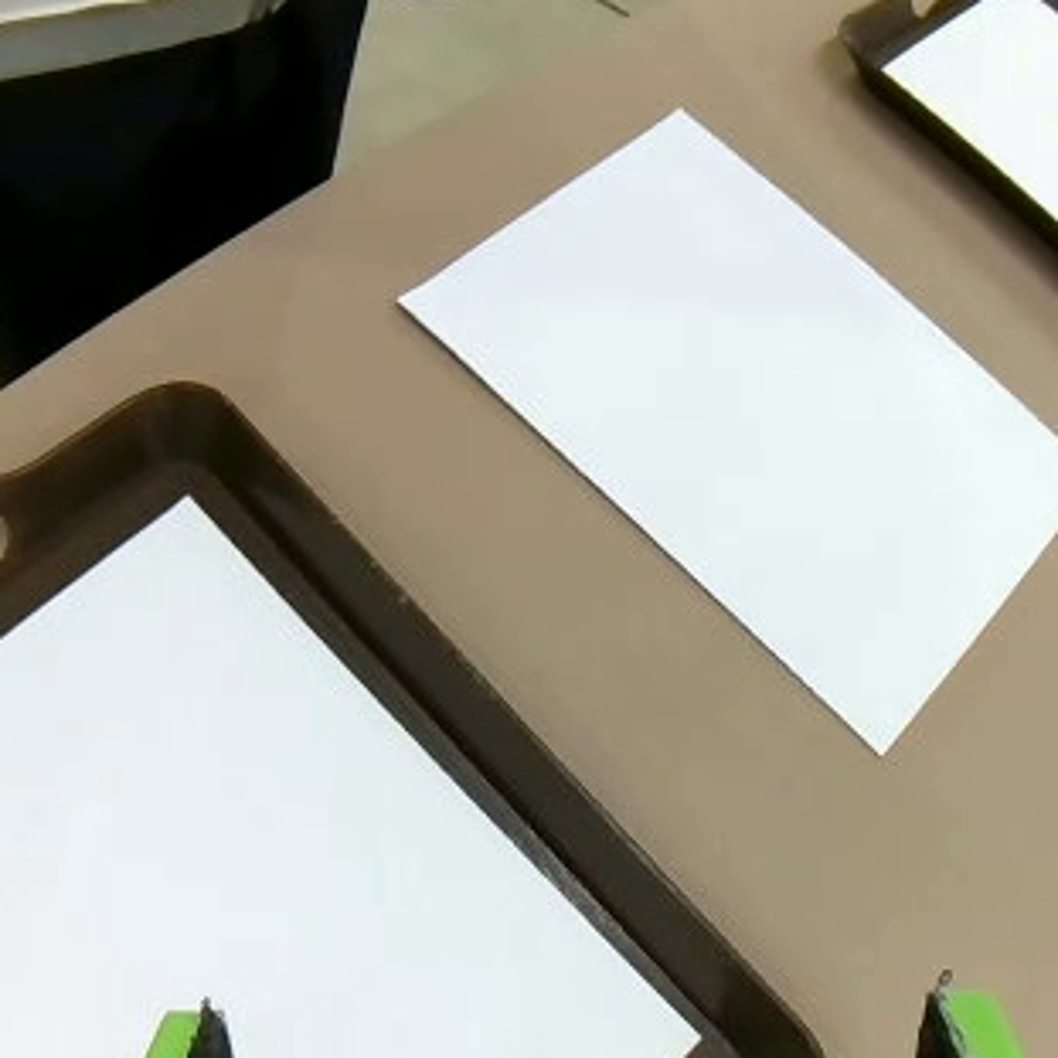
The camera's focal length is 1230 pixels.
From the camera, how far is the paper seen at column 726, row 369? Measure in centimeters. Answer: 56.6
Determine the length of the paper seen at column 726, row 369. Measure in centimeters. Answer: 29.5
